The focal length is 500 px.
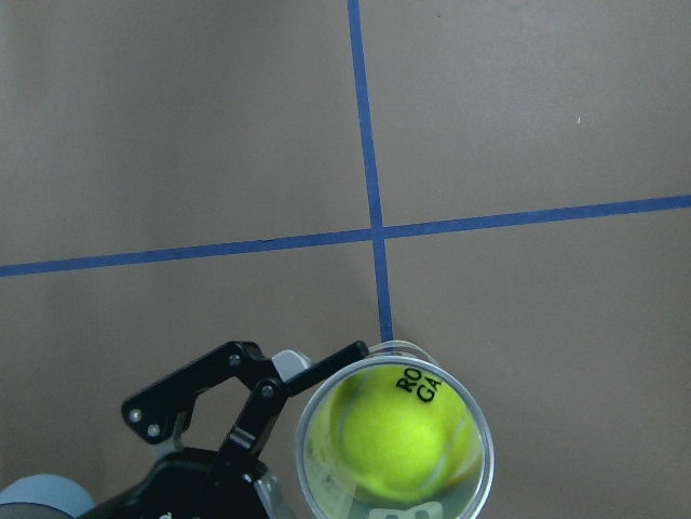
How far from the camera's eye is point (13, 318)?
460 millimetres

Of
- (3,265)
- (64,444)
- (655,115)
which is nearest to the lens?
(655,115)

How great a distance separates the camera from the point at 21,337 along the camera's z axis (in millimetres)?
457

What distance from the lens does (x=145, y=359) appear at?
0.44 meters

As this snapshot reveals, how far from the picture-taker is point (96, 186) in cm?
46.5

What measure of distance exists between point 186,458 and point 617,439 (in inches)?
12.75

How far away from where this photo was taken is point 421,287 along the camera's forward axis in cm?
41.4

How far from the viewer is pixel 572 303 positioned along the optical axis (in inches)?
15.63

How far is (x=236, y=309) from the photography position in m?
0.43

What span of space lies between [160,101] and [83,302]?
0.20m

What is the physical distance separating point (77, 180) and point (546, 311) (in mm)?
436

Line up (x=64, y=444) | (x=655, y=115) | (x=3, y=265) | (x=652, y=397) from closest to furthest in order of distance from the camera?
1. (x=652, y=397)
2. (x=655, y=115)
3. (x=64, y=444)
4. (x=3, y=265)

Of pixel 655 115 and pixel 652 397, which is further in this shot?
pixel 655 115

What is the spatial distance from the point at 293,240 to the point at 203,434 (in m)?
0.18

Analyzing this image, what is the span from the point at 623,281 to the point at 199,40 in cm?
42.9

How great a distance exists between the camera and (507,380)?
39.6 centimetres

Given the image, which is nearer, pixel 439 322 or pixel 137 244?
pixel 439 322

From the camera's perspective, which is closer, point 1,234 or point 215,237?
point 215,237

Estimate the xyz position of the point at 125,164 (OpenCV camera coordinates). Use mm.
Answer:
(-205, -86, 463)

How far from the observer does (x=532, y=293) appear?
402mm

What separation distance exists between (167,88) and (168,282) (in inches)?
7.21

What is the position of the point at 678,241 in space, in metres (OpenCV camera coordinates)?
(0.263, -0.013, 0.392)

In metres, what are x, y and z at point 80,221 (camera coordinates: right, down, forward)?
(-0.247, -0.034, 0.463)
